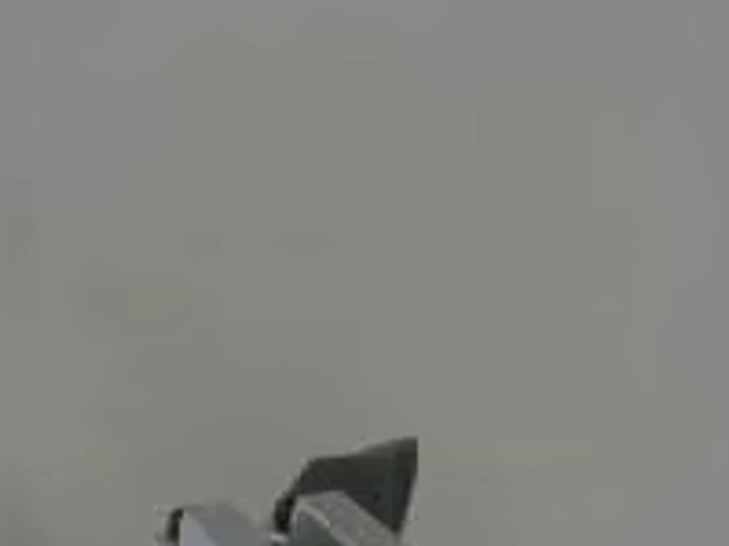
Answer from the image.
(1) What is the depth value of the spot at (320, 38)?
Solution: 68.2 centimetres
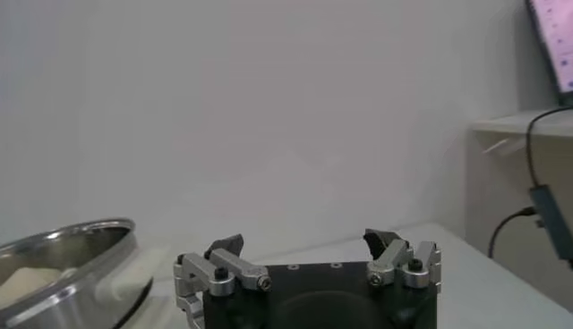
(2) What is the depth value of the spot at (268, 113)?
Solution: 66.2 centimetres
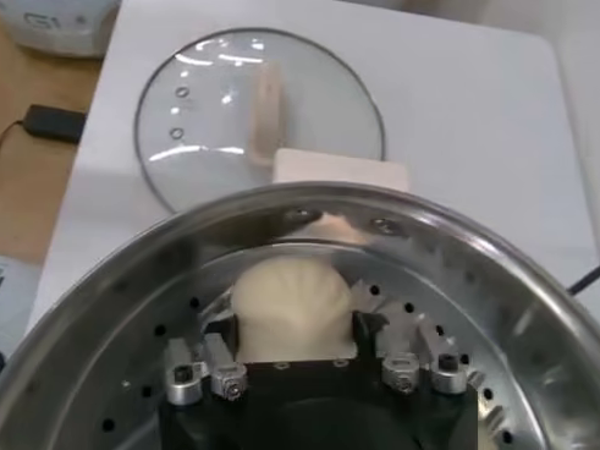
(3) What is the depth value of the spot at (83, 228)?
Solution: 38.8 centimetres
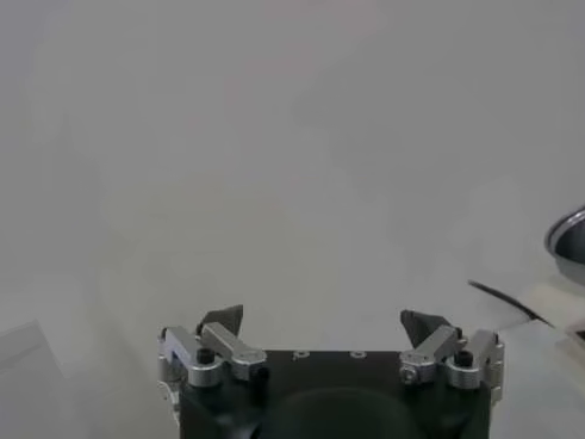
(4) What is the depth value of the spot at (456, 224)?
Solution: 64.6 centimetres
